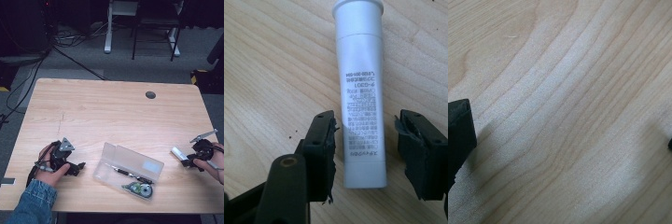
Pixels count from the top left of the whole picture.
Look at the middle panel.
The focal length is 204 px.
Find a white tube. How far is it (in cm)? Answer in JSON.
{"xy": [360, 93], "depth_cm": 9.2}
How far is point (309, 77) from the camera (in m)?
0.118
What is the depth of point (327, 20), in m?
0.121
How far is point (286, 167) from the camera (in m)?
0.064
